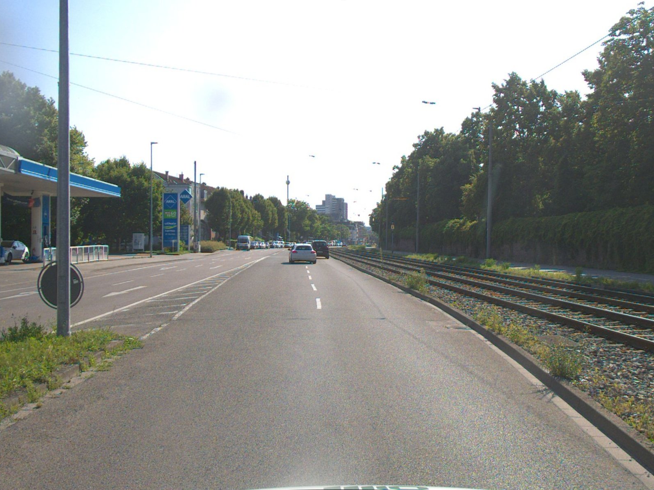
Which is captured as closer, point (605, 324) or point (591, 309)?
point (605, 324)

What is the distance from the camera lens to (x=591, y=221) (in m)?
35.3

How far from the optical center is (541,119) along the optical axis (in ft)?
187

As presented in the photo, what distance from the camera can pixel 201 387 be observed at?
273 inches

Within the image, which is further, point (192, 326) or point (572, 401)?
point (192, 326)

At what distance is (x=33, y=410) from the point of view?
593 cm

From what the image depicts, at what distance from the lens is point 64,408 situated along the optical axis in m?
6.06

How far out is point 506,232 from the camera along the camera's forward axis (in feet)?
161

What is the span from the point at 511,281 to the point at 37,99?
53.6 meters

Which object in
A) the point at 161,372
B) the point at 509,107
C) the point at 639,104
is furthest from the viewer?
the point at 509,107

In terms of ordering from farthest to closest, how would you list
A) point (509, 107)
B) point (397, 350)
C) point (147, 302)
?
point (509, 107), point (147, 302), point (397, 350)

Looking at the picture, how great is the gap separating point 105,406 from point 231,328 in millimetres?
5573

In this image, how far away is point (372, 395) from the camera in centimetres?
674

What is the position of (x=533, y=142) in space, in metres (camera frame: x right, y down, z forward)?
(17.31, -8.19, 54.91)

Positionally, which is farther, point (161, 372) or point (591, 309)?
point (591, 309)

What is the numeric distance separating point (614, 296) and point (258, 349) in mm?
13650

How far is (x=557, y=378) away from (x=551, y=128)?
168 ft

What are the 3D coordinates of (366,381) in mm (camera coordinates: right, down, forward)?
(445, 1451, 7343)

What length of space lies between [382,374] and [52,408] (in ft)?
11.6

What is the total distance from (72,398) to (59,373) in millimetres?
884

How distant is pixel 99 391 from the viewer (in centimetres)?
670

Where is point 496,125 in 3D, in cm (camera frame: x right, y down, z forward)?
(1537, -1029, 5943)

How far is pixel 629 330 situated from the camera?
12.1m
